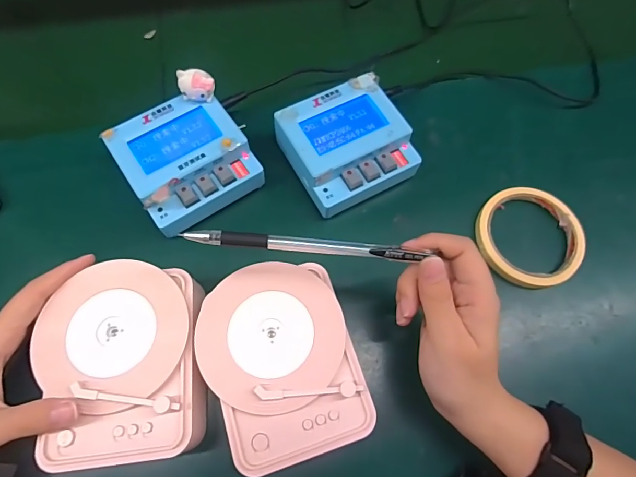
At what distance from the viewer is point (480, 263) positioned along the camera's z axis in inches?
9.48

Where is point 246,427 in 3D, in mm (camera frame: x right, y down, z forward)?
(-47, 123, 254)

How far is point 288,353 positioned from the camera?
0.269 meters

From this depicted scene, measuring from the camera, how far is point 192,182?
0.329 meters

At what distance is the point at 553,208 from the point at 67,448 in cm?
42.5

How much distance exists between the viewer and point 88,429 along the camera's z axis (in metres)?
0.252

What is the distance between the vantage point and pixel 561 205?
35.7 cm

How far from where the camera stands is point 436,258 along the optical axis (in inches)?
9.39

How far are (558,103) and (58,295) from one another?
493mm

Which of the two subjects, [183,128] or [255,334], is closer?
[255,334]

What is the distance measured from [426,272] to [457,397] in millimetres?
78

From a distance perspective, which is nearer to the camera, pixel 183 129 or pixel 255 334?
pixel 255 334

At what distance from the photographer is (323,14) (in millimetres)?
486

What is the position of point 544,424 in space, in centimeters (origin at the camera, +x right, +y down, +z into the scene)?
(14.4, 11.8, 24.8)

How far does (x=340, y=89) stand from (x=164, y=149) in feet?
0.537

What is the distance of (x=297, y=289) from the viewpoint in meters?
0.283

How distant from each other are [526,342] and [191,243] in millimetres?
327

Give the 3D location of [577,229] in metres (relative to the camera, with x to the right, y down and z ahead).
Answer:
(0.231, -0.008, 0.348)

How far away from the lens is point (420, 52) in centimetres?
45.8

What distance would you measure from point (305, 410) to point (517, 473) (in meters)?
0.138
